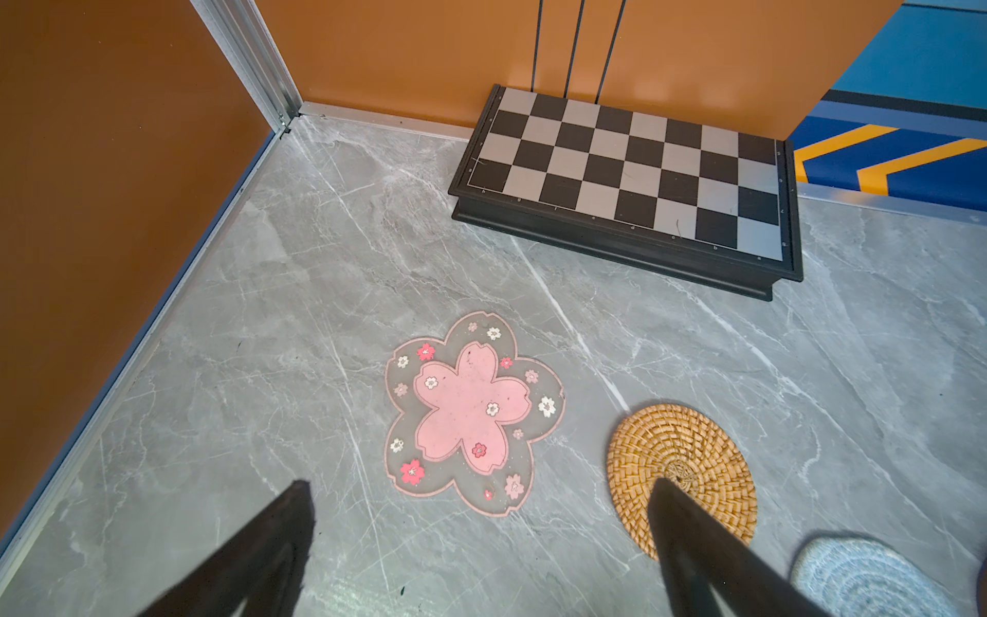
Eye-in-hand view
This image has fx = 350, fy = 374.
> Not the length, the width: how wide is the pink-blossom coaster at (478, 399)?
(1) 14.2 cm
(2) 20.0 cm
1
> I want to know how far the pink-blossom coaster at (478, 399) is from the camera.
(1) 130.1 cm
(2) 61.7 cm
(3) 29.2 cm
3
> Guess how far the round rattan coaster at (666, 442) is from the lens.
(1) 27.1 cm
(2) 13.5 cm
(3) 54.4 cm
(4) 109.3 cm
1
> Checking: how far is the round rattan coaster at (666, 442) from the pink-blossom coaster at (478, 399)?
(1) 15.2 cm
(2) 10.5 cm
1
